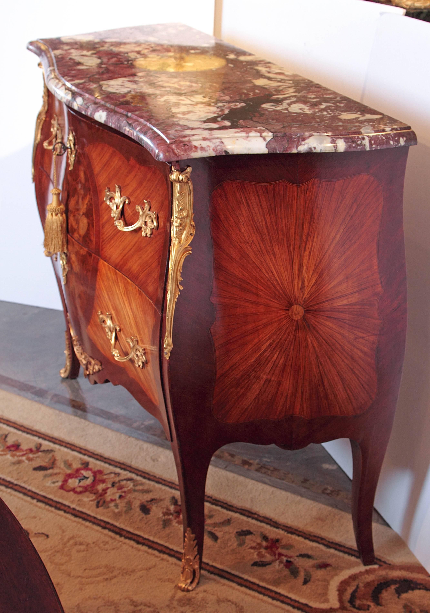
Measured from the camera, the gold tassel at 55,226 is 219.3 cm away.
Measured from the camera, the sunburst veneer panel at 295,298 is 173.9 cm away.
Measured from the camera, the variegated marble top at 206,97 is 179.1 cm away.
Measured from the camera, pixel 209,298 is 172.8 cm away.
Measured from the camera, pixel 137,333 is 193.7 cm away.
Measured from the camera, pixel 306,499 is 235.0 cm away.
